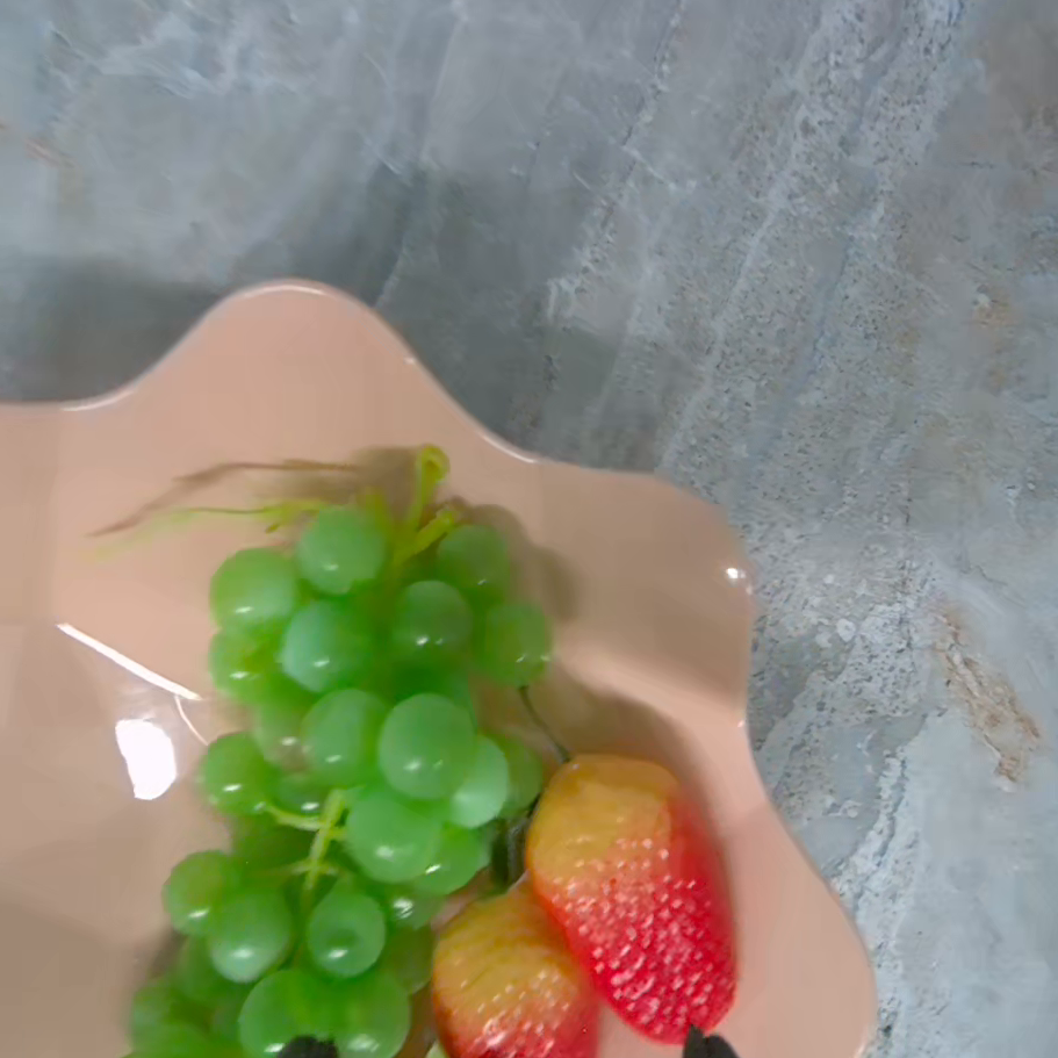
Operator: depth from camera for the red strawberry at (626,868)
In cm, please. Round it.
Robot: 17
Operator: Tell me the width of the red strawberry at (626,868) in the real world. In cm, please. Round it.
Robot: 4
